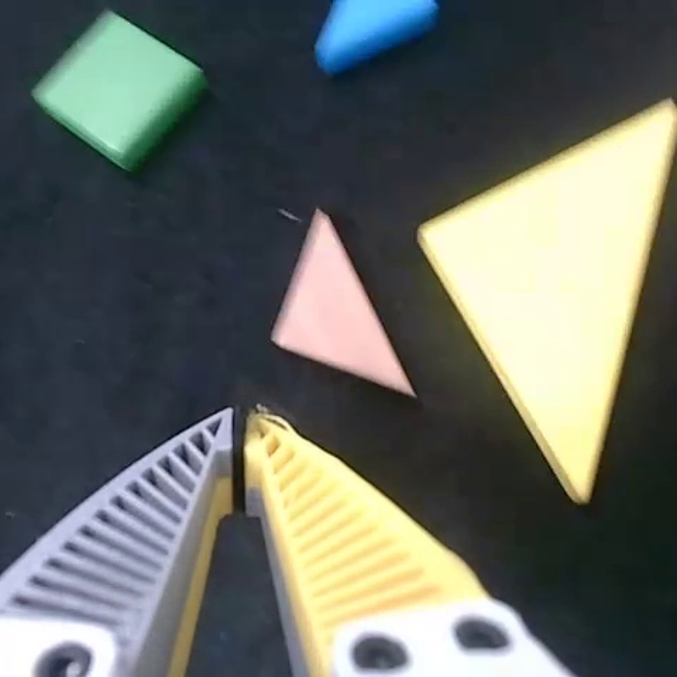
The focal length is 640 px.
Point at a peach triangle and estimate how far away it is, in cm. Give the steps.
Position in the image: (333, 315)
Endpoints: (277, 345), (370, 300)
Apparent span = √((370 - 277)² + (345 - 300)²) = 103 px
True span ≈ 2.4 cm
Distance from the camera = focal length × true span / apparent span = 640 × 2.4 / 103 = 14.9 cm
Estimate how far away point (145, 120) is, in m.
0.17
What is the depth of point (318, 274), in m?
0.15
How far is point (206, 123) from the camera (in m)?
0.18
